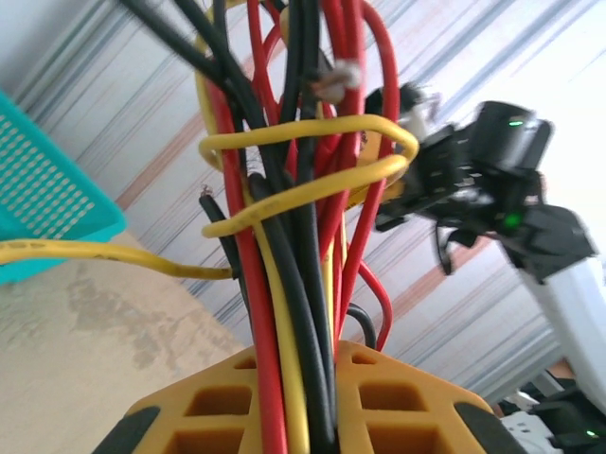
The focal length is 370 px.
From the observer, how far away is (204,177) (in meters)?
0.707

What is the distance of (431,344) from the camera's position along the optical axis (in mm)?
740

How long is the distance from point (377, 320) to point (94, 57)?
0.737m

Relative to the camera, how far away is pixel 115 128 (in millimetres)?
699

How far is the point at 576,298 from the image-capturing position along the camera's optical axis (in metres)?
0.357

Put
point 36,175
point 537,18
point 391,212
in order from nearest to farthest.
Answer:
point 391,212
point 36,175
point 537,18

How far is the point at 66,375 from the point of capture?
377 millimetres

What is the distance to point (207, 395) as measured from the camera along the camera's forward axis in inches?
2.80

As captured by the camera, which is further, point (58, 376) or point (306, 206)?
point (58, 376)

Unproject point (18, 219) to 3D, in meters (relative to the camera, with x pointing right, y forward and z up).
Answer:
(-0.351, 0.457, 0.006)

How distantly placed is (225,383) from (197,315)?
60.4 centimetres

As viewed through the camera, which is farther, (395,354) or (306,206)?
(395,354)

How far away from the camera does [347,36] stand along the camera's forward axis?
67 mm

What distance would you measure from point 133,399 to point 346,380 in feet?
1.434

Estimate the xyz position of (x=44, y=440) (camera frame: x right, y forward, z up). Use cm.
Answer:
(-22.4, 32.1, -19.0)

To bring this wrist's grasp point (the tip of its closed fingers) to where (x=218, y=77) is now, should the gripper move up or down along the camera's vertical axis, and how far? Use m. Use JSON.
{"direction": "up", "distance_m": 0.063}

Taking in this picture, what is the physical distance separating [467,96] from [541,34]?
0.157m

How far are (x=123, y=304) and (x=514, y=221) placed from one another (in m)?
0.496

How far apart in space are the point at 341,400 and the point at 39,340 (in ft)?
1.419

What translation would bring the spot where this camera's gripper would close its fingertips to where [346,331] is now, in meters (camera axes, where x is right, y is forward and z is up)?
(0.093, 0.647, -0.180)

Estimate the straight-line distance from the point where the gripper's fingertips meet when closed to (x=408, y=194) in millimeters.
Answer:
227

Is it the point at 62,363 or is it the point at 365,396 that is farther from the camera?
the point at 62,363

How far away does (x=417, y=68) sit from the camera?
0.653 metres

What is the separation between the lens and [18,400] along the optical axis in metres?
0.327

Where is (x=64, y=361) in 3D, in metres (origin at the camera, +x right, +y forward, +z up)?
(-0.248, 0.386, -0.145)

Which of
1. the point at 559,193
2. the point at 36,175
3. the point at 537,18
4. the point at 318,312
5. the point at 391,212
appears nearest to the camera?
the point at 318,312

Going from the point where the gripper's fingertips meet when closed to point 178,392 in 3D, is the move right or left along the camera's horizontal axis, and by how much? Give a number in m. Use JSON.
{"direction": "left", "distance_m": 0.023}
